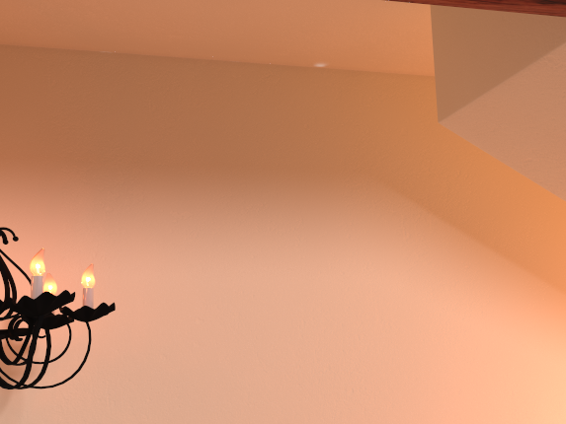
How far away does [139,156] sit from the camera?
2692mm

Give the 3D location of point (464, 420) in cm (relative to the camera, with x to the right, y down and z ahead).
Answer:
(58, 67, 282)

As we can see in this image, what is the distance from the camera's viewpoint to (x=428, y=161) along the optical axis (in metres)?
2.99

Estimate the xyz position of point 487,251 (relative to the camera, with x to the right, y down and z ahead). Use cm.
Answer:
(68, 14, 297)

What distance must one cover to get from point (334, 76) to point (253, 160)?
42cm

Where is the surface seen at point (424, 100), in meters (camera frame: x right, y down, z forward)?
(0.48, -0.38, 3.05)

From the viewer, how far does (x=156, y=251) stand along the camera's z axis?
2.63 m

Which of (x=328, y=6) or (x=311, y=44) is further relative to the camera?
(x=311, y=44)

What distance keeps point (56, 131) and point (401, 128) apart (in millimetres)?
1138

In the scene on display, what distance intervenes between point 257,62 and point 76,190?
29.1 inches

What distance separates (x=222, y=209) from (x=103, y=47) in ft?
2.05

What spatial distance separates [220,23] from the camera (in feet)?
8.48

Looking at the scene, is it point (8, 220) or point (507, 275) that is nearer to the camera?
point (8, 220)

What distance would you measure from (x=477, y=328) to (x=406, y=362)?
0.28m

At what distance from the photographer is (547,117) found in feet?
7.02

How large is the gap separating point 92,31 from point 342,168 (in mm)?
902

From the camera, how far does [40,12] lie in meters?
2.46

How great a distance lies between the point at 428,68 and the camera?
3.01 m

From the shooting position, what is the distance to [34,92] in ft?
8.68

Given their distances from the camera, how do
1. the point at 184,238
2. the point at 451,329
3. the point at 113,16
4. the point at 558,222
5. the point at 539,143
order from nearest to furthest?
the point at 539,143, the point at 113,16, the point at 184,238, the point at 451,329, the point at 558,222

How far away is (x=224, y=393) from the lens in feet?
8.53

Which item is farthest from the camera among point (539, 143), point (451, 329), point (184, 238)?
point (451, 329)

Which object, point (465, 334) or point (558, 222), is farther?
point (558, 222)
